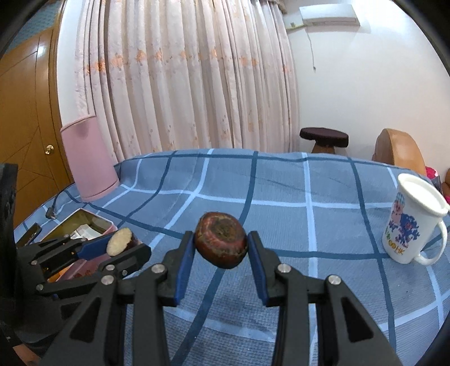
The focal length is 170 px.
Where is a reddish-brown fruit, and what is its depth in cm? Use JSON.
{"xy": [221, 243], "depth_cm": 10.2}
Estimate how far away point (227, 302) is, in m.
0.146
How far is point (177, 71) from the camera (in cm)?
100.3
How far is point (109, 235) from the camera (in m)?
0.143
